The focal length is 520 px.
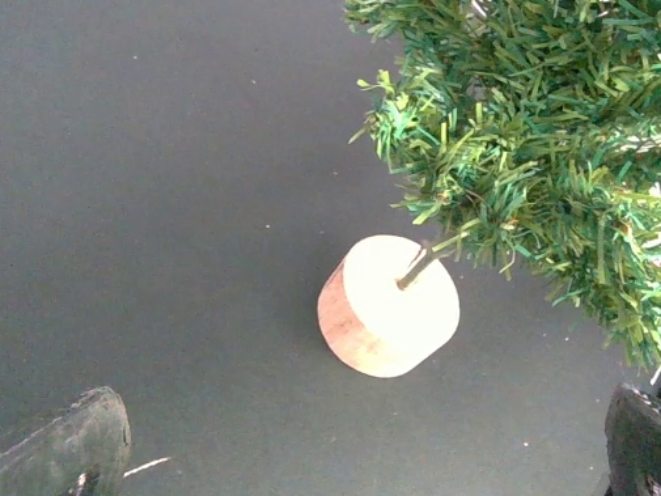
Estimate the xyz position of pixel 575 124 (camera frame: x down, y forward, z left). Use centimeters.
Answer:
(-5.4, 21.8, -10.8)

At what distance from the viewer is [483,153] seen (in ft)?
0.696

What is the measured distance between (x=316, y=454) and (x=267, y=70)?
37.0cm

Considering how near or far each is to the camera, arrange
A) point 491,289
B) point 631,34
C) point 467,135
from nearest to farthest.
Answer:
1. point 631,34
2. point 467,135
3. point 491,289

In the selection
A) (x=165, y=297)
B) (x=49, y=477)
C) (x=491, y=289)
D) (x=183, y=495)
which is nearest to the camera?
(x=49, y=477)

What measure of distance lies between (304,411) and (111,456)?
25.8 cm

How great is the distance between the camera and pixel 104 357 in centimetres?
31.2

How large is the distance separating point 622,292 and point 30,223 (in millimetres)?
340

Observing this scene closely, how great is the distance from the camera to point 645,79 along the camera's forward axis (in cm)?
17.4

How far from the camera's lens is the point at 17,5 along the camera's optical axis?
1.431 feet

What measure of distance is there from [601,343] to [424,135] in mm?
404

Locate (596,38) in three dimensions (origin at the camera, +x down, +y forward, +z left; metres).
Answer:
(-0.075, 0.174, -0.094)

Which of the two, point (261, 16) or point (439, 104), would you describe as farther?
point (261, 16)

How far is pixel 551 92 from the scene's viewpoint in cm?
21.1

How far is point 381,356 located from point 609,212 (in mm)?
225

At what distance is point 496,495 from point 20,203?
37.9 cm

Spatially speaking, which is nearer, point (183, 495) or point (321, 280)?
point (183, 495)

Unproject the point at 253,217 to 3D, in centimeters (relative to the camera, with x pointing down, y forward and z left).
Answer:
(-2.4, 41.1, 6.0)

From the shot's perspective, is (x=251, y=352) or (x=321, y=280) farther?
(x=321, y=280)

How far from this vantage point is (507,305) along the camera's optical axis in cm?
47.0

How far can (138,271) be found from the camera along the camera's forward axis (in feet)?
1.146

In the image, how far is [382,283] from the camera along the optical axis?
357 mm

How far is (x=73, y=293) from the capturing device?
0.325 m
